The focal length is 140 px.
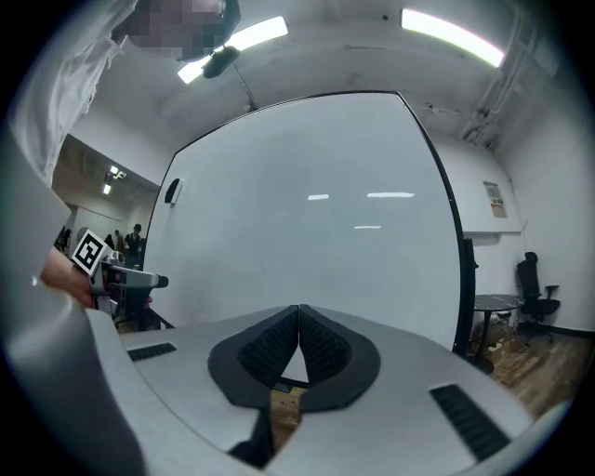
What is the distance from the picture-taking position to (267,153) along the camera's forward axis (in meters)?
0.405

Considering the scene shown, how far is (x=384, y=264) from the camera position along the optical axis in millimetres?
255

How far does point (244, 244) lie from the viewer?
0.348 m

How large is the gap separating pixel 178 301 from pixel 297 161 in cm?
59.5

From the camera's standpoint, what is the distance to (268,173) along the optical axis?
0.383 meters

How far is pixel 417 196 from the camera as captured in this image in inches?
10.12

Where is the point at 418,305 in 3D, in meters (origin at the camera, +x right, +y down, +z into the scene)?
(0.245, 0.140, 0.215)

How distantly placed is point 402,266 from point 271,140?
1.710 feet

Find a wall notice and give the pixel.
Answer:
(495, 200)

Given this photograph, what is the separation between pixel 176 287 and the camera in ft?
1.238

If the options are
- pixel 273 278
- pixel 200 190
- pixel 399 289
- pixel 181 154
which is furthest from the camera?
pixel 181 154

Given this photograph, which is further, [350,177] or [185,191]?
[185,191]

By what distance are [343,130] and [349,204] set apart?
0.252 meters

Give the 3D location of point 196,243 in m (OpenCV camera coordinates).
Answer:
(-0.327, 0.021, 0.393)

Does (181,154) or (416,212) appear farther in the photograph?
(181,154)

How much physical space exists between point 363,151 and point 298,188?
20.2 cm

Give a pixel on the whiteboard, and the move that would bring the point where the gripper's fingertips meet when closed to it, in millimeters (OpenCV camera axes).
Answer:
[307, 205], offset (28, -127, 223)

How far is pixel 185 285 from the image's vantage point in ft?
1.210

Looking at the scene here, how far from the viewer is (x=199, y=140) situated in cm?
57.5
